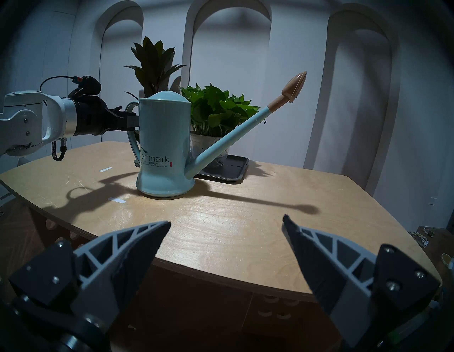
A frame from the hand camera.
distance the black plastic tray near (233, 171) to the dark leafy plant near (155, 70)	149.0 centimeters
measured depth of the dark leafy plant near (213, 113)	52.8 centimeters
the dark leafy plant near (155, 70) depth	151.2 centimeters
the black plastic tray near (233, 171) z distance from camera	60.4 centimeters
